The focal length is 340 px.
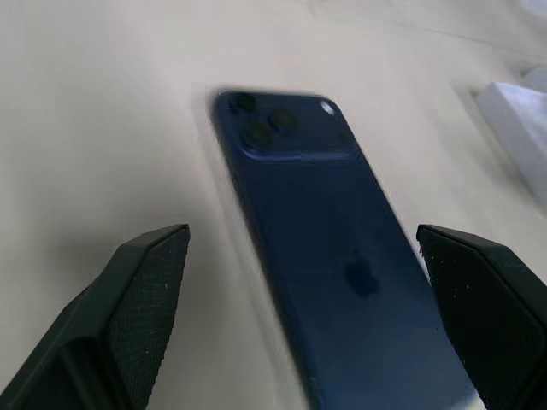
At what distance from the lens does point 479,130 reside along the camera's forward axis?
0.27 m

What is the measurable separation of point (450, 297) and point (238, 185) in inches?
3.51

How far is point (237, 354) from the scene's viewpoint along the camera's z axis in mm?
109

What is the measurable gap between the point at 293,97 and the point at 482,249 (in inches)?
5.11

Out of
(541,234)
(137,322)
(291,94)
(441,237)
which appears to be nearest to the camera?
(137,322)

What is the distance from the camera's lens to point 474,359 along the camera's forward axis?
74mm

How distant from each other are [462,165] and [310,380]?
19.0cm

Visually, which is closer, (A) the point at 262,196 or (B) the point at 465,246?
(B) the point at 465,246

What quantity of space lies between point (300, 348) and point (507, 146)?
0.851ft

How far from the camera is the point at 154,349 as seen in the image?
0.239ft

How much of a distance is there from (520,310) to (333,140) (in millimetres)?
129

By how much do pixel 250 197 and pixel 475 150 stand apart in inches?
7.89

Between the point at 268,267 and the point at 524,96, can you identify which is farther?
the point at 524,96

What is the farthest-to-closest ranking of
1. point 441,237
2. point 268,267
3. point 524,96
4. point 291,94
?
point 524,96
point 291,94
point 268,267
point 441,237

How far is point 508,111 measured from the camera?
276 mm

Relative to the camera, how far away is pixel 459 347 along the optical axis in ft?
0.26

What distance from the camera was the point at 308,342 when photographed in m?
0.12

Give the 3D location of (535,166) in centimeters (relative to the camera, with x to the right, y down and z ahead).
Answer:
(20.6, -3.3, 25.9)

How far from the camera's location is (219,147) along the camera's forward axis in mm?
147

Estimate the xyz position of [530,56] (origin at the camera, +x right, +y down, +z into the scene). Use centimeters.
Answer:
(32.5, -19.2, 41.8)

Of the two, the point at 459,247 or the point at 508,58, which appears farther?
the point at 508,58

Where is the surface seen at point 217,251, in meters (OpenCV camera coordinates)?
(-0.021, 0.016, 0.125)

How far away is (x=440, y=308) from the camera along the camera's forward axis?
88mm
